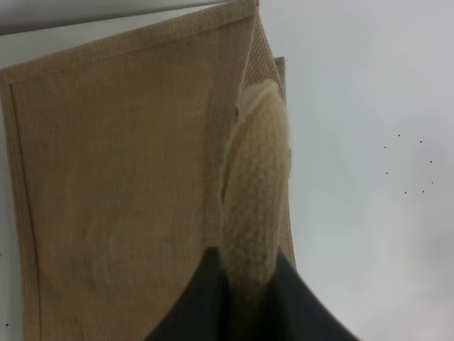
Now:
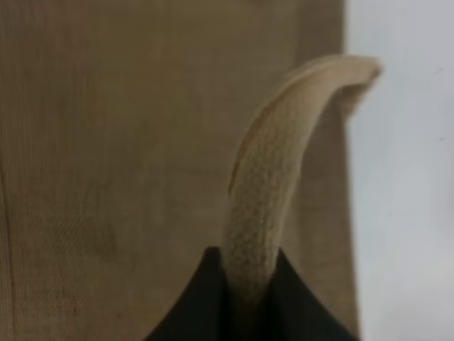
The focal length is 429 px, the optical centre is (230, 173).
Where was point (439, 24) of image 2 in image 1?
[384, 83]
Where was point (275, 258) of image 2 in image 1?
on the gripper
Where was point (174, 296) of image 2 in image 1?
[175, 291]
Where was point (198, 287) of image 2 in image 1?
on the gripper
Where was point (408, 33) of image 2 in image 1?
[358, 90]
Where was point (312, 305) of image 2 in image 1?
on the gripper
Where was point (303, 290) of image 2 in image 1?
on the gripper
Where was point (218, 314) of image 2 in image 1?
on the gripper
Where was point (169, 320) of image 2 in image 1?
on the gripper
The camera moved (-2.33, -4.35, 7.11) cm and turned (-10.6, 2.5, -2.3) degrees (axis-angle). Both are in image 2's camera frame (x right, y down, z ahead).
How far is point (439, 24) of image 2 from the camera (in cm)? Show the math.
In image 1: (384, 83)
Lens distortion: small
Corrected for the turn = (384, 83) rotated by (10.6, -2.5, 2.3) degrees = (376, 4)
Parallax in x = 376 - 439 = -63 px
Pixels from centre = 376 - 230 = 146 px
Depth = (focal length × move right - pixels from centre × move ahead) / parallax = (429 × (-2.33) - 146 × 7.11) / (-63) = (-999.57 - 1038.06) / (-63) = -2037.63 / (-63) = 32.3 cm
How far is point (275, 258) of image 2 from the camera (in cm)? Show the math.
In image 1: it moves with the camera, so can't triangulate
Estimated depth ≈ 10.8 cm
